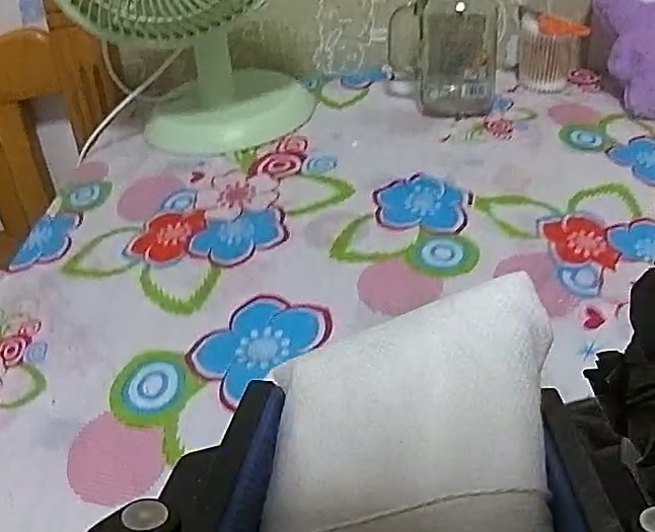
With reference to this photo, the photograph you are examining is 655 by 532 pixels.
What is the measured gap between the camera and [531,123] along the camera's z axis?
55.6 centimetres

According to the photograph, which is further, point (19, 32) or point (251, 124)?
point (19, 32)

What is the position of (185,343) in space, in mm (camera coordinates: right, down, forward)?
(-85, 46, 362)

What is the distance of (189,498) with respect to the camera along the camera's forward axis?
0.082 m

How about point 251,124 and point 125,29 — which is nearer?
point 125,29

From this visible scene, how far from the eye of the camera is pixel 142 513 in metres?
0.076

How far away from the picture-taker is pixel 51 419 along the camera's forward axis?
0.319 meters

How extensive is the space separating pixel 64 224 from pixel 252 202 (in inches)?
6.28

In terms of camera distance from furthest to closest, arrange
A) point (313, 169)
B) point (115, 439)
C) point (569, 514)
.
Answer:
point (313, 169)
point (115, 439)
point (569, 514)

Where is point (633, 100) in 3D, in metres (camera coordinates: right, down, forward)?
(0.301, -0.164, 0.552)

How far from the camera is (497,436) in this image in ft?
0.293

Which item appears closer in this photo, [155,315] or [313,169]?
[155,315]

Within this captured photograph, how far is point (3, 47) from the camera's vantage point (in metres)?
0.634

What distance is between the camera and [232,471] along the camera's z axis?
8.7cm

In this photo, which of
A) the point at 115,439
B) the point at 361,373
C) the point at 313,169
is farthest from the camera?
the point at 313,169

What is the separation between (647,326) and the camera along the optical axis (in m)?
0.116

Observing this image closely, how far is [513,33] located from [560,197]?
29.9 centimetres

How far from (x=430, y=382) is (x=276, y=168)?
1.440 ft

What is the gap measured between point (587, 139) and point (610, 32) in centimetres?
15.1

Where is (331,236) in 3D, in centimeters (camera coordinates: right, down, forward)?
(0.2, -2.0, 43.5)

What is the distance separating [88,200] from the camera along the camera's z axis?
507mm

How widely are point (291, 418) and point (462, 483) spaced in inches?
1.26

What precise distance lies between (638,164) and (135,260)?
41.3 cm
